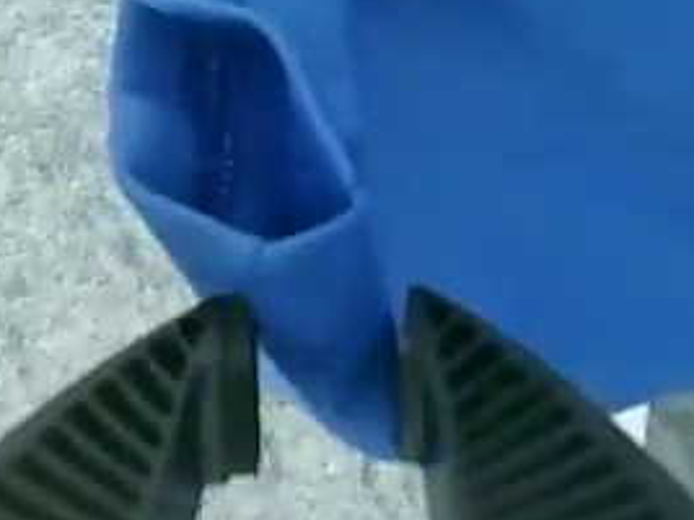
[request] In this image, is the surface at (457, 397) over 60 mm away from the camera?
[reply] yes
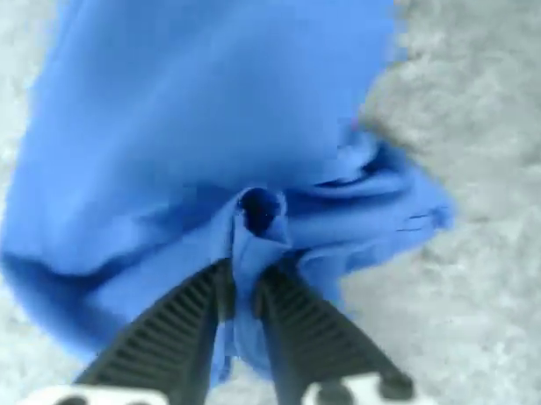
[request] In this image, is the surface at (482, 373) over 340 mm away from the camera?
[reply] no
